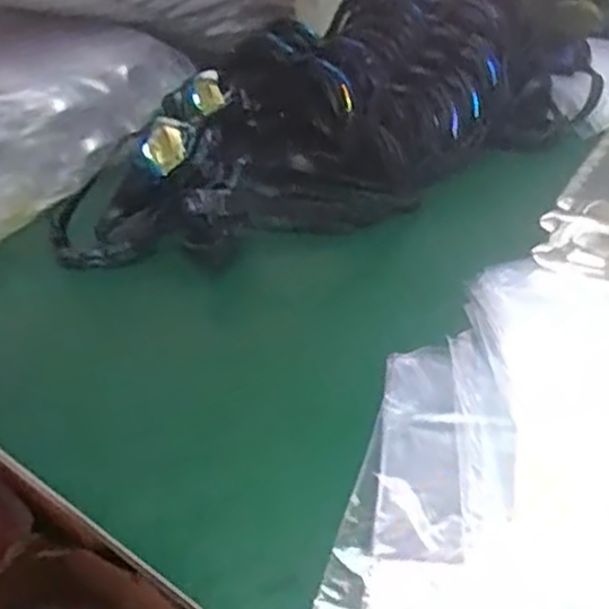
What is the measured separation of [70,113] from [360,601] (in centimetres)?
49.5

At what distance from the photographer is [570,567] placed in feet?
1.409

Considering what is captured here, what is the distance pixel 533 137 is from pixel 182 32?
352mm

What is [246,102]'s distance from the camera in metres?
0.761

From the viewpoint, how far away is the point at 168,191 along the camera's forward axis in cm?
67.1

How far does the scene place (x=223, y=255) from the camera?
67.8 cm

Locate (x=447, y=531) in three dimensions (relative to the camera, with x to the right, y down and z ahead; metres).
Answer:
(0.080, 0.127, 0.456)

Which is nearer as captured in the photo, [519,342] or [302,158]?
[519,342]

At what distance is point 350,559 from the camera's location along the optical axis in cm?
44.2

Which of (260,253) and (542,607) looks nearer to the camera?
(542,607)

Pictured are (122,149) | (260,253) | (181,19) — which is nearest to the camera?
(260,253)

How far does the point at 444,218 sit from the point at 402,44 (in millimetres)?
154

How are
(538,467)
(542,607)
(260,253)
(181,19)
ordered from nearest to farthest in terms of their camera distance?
(542,607) → (538,467) → (260,253) → (181,19)

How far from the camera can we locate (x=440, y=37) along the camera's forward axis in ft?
2.414

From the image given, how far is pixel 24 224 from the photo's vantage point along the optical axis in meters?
0.721

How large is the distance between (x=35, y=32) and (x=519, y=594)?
63.9 cm

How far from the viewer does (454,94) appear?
730mm

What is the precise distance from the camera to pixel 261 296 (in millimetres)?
705

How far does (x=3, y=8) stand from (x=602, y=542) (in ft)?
2.117

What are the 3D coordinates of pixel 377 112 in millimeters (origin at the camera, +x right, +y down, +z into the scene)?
(63, -161, 717)

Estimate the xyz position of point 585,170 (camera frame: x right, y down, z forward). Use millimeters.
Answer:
(224, -106, 654)

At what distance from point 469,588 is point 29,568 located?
60.8 centimetres

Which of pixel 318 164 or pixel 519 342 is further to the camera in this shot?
pixel 318 164
